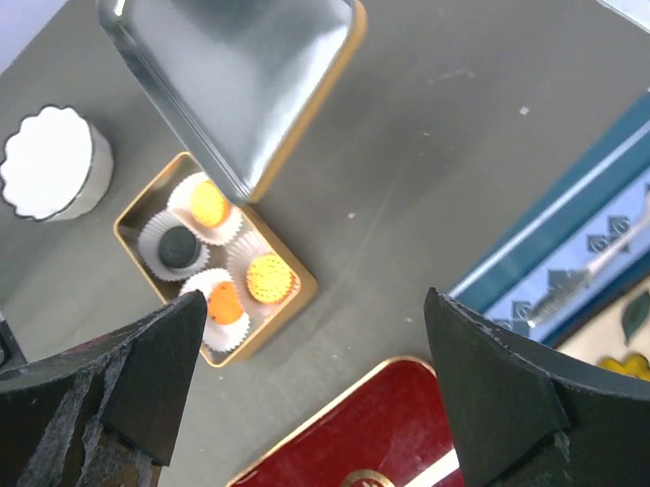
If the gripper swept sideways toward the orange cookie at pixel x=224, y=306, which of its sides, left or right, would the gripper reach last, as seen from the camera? left
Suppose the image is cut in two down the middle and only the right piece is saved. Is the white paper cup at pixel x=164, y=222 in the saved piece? no
